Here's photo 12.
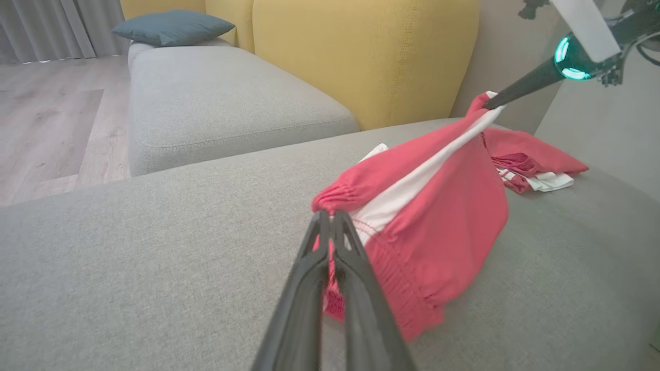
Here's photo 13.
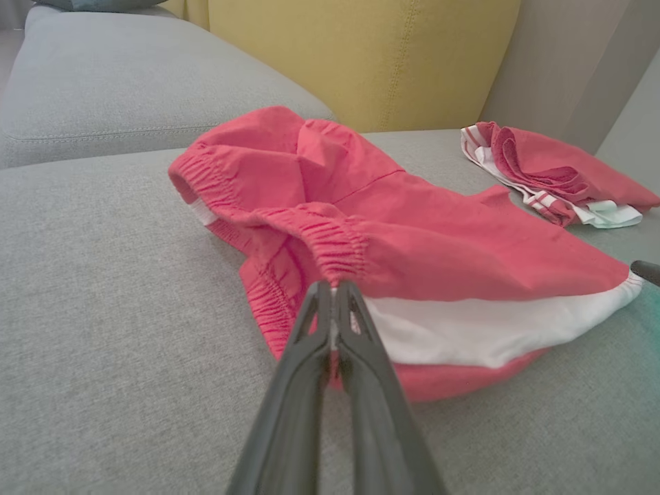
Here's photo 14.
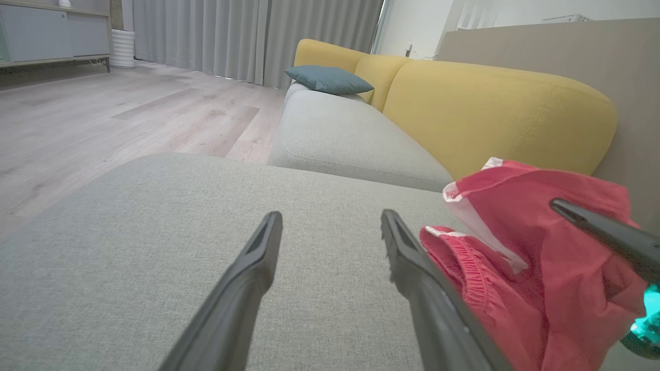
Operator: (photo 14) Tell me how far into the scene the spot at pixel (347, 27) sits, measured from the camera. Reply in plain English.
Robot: The picture puts the spot at pixel (347, 27) at a depth of 327.9cm.
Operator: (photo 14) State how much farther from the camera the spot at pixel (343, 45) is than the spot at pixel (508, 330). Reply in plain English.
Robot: The spot at pixel (343, 45) is farther from the camera than the spot at pixel (508, 330) by 318.9cm.
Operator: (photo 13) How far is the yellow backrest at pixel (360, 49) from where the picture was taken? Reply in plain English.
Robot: The camera depth at the yellow backrest at pixel (360, 49) is 64.1cm.
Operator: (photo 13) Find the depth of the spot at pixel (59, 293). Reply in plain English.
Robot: The range from the camera to the spot at pixel (59, 293) is 18.1cm.
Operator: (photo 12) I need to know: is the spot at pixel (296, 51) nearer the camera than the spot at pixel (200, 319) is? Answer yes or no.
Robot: no
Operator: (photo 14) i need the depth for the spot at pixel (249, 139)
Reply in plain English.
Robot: The spot at pixel (249, 139) lies at roughly 158.8cm from the camera.
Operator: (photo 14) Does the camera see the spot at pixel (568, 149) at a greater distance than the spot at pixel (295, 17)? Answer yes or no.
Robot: no
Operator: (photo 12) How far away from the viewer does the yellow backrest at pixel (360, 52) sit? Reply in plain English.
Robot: The yellow backrest at pixel (360, 52) sits 70.0cm from the camera.
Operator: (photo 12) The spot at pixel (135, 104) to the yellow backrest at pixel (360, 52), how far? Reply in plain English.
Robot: The estimated distance from the yellow backrest at pixel (360, 52) to the spot at pixel (135, 104) is 62.8cm.
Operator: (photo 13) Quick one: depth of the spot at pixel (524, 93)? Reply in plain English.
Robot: Looking through the camera, the spot at pixel (524, 93) is about 71.7cm away.
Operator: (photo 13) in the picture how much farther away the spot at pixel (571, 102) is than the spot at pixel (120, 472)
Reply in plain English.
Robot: From the viewpoint, the spot at pixel (571, 102) is farther than the spot at pixel (120, 472) by approximately 52.8cm.
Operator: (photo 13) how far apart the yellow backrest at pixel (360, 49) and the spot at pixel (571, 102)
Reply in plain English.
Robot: The estimated distance from the spot at pixel (571, 102) to the yellow backrest at pixel (360, 49) is 42.6cm.
